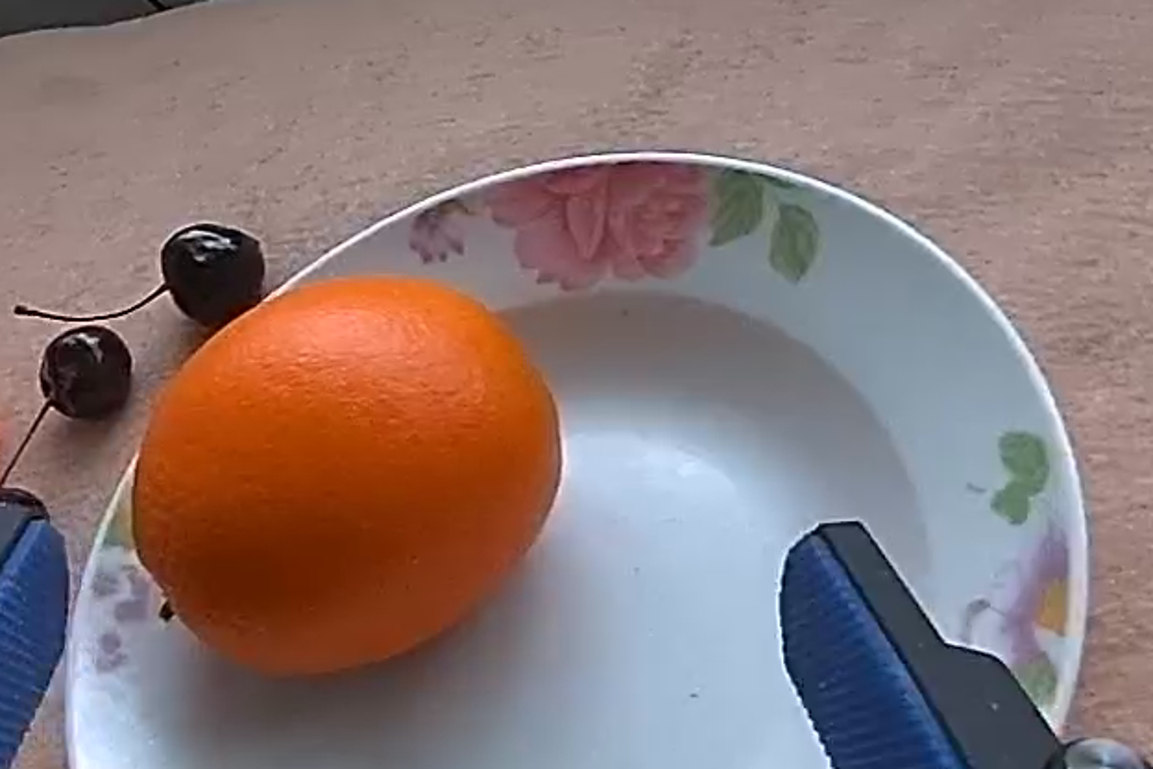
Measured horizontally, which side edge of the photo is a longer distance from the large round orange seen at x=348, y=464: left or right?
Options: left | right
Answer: right
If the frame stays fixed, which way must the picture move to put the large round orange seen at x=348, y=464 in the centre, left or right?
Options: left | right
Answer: right
